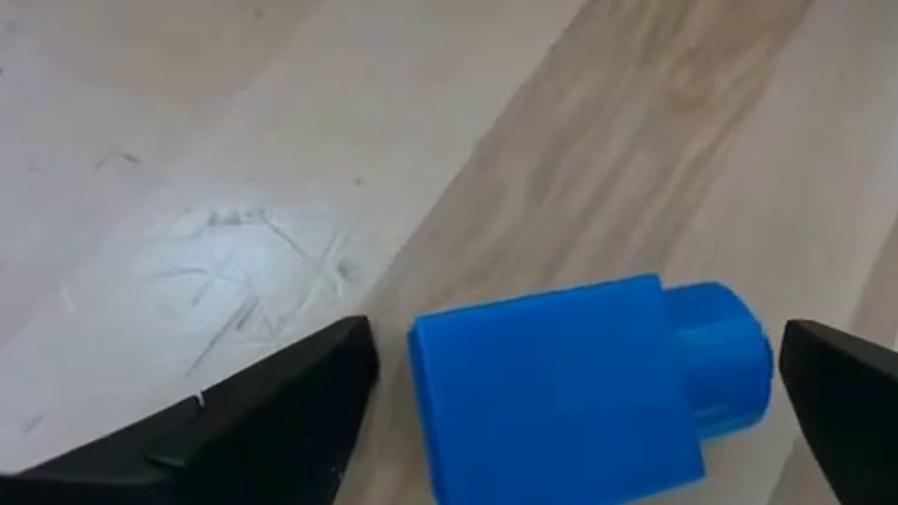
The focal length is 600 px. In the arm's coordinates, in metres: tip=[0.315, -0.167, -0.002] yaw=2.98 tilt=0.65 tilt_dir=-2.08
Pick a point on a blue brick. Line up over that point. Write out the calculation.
Blue brick: at (571, 394)
Going straight down, the gripper lands at: (583, 349)
Error right in the image ≈ -0.008 m
Error up in the image ≈ -0.008 m
Image right, in the arm's axes = (cos(yaw), sin(yaw)) = (cos(2.98), sin(2.98)) = (-0.987, 0.161)
Image up, in the arm's axes = (-sin(yaw), cos(yaw)) = (-0.161, -0.987)
Move = error right × image right + error up × image up = -0.008 × (-0.987, 0.161) + (-0.008) × (-0.161, -0.987) = (0.009, 0.007) m
Goal = tip + move = (0.315, -0.167) + (0.009, 0.007) = (0.324, -0.160) m
Length of the move = √(0.009² + 0.007²) = 0.011 m
Lined up to begin with (within 0.02 m)? 0.011 < 0.02, so yes
